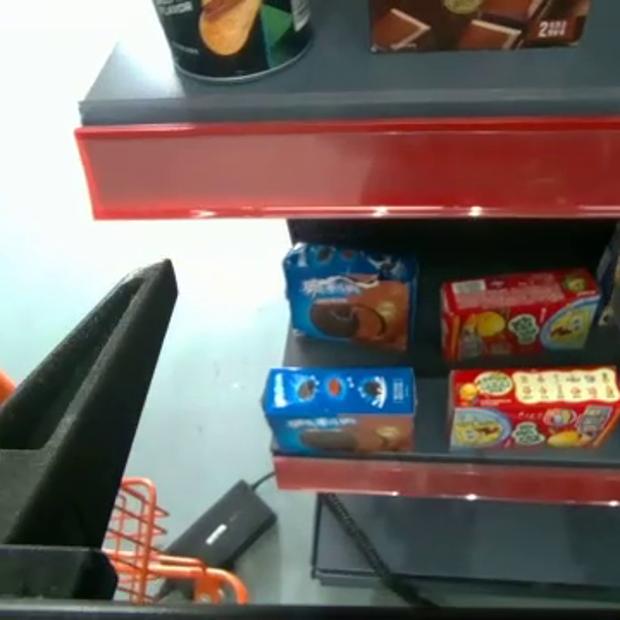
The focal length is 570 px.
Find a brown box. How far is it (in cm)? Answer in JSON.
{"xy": [415, 24], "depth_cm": 23.2}
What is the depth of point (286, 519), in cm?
102.1
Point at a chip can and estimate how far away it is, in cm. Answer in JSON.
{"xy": [236, 40], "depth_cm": 22.6}
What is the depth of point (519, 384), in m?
0.497
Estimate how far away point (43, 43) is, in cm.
206.7
